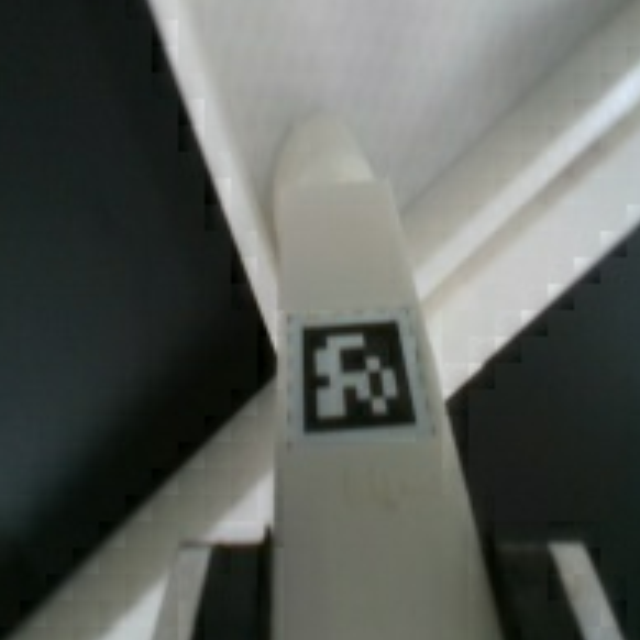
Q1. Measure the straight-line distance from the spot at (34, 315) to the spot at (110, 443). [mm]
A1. I'd say 36 mm.

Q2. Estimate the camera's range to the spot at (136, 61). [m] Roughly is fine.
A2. 0.16 m.

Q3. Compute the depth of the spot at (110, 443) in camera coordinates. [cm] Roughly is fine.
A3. It's 19 cm away.

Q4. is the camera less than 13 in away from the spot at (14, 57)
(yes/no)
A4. yes

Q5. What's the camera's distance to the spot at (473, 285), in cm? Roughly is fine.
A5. 18 cm from the camera.

